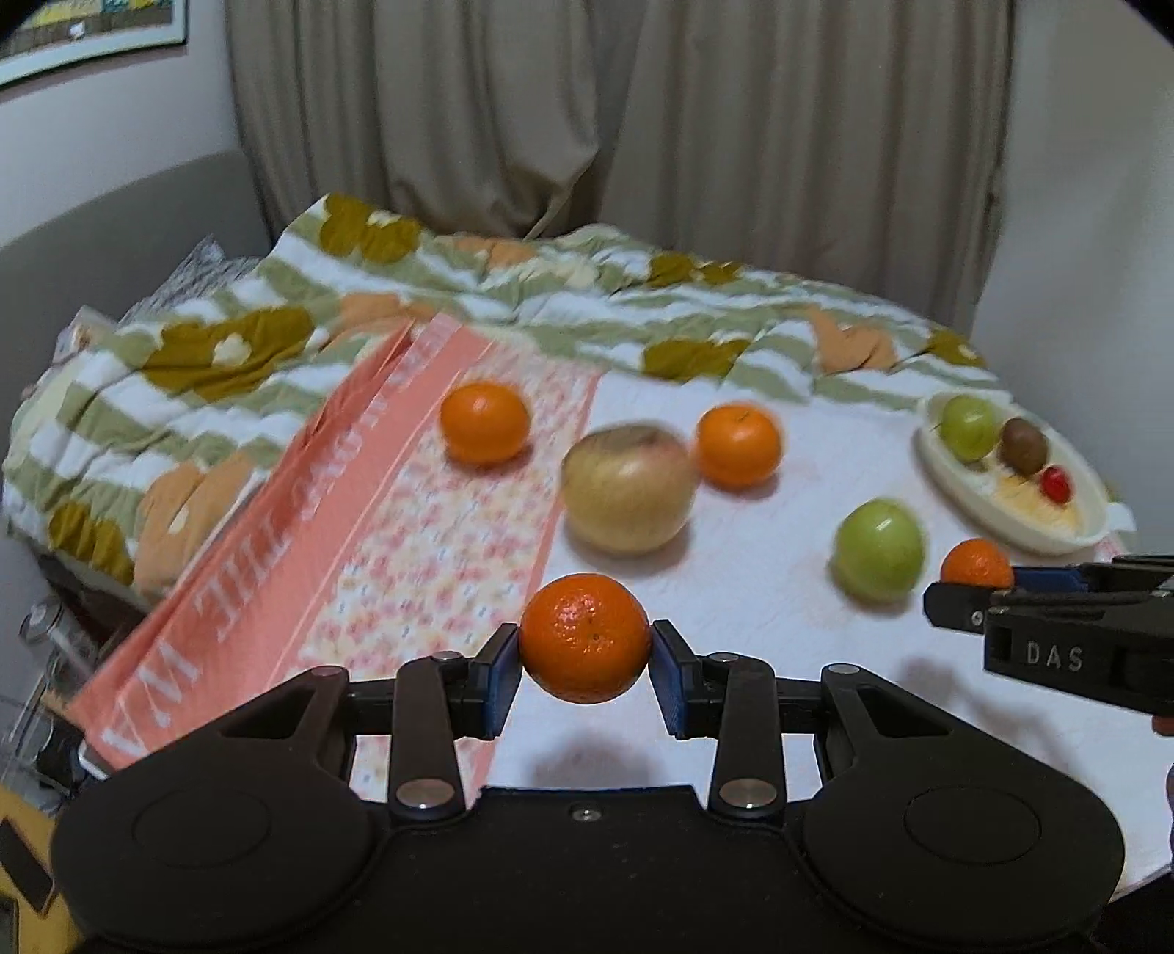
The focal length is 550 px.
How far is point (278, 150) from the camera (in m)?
1.159
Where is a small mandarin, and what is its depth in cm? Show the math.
Pixel: (586, 638)
Endpoints: (585, 573), (585, 704)
Size in the image = 704 - 573 = 131 px
Actual size ≈ 3.5 cm
Depth = focal length * actual size / size in the image = 550 * 3.5 / 131 = 14.7 cm
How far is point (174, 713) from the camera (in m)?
0.183
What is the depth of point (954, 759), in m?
0.060
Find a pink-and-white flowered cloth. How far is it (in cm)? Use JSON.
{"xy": [411, 528], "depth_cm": 30.7}
